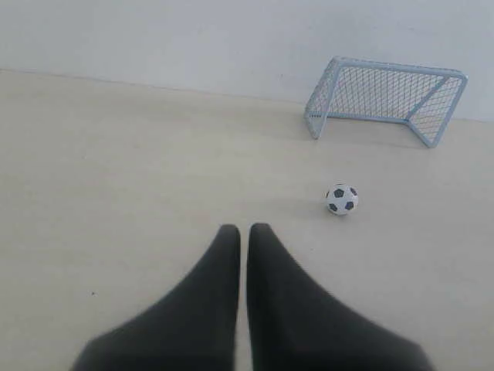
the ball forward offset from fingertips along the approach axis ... 27.8 cm
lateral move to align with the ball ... Right by 10.4 cm
